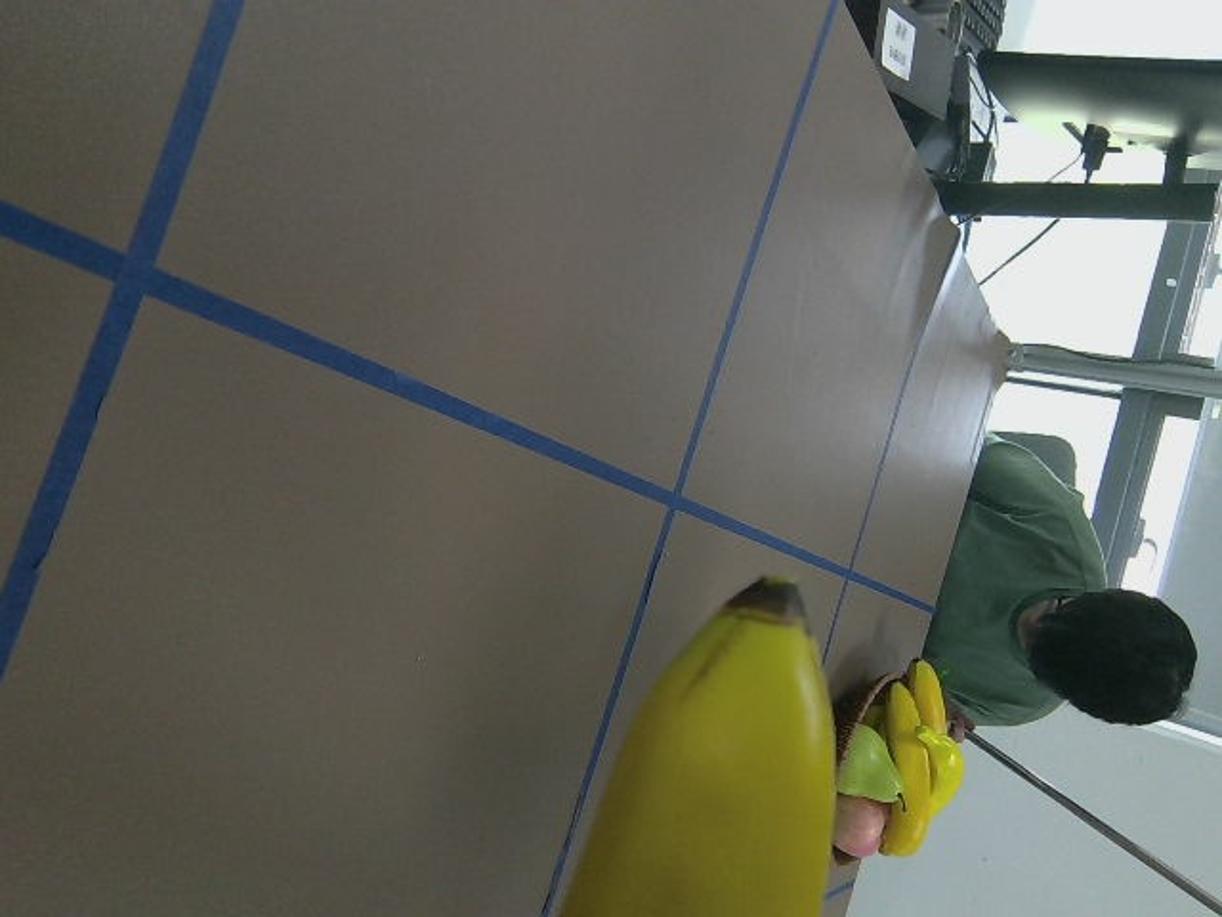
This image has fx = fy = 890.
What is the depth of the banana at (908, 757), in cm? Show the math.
Actual span ~ 17.3 cm
Edges: (905, 855), (910, 693)
Span in pixels = sqrt((910 - 905)**2 + (855 - 693)**2) = 162 px
Distance from the camera = focal length * actual span / span in pixels = 890 * 17.3 / 162 = 95.0 cm
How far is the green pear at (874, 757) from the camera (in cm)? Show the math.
Actual span ~ 6.6 cm
Edges: (866, 796), (879, 735)
Span in pixels = sqrt((879 - 866)**2 + (796 - 735)**2) = 62 px
Distance from the camera = focal length * actual span / span in pixels = 890 * 6.6 / 62 = 94.7 cm
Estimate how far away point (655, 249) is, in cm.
54.2
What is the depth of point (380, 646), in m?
0.43
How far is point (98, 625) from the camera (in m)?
0.32
